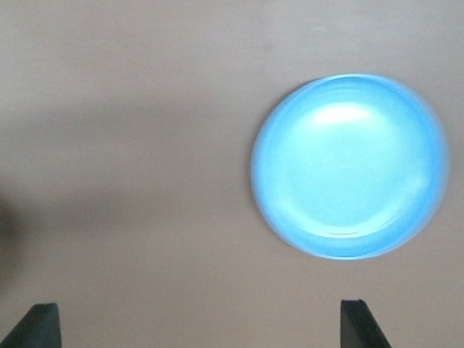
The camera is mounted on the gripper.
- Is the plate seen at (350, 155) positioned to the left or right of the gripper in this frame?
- Right.
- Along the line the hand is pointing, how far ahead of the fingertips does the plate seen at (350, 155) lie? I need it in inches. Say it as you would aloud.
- Fourteen inches.
